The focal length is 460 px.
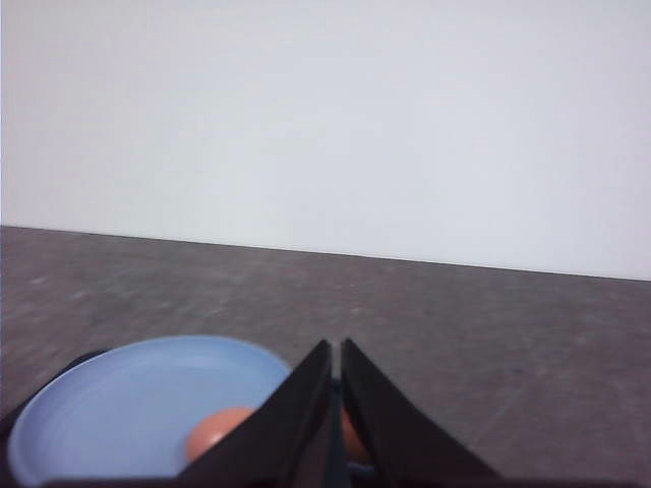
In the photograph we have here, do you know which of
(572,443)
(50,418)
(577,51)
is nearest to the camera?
(50,418)

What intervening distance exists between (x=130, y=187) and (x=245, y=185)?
19.7 cm

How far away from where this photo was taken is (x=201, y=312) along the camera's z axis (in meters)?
0.547

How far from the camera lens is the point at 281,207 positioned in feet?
2.444

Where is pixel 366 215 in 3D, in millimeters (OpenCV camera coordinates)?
(52, -45, 732)

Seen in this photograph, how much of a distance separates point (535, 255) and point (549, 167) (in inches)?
5.41

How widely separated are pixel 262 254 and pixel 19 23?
1.673 feet

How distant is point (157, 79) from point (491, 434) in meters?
0.654

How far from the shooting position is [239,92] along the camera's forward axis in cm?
69.3

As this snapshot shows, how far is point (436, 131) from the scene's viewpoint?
67.7 cm

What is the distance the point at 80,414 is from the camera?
14.11 inches

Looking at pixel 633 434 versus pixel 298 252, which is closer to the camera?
pixel 633 434

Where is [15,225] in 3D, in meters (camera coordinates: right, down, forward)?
(-0.563, -0.032, 0.817)

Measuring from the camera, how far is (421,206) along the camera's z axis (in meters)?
0.716

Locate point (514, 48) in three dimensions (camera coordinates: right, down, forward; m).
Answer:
(0.244, -0.264, 0.628)

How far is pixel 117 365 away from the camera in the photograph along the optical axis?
1.322 ft

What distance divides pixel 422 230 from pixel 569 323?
250mm

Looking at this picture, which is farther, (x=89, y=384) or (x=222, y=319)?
(x=222, y=319)

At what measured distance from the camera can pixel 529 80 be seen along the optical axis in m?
0.639

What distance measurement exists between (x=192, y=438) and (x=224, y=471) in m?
0.279

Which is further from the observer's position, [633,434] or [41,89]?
[41,89]

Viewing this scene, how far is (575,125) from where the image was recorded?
650mm

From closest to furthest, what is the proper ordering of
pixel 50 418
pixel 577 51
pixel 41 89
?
pixel 50 418 → pixel 577 51 → pixel 41 89
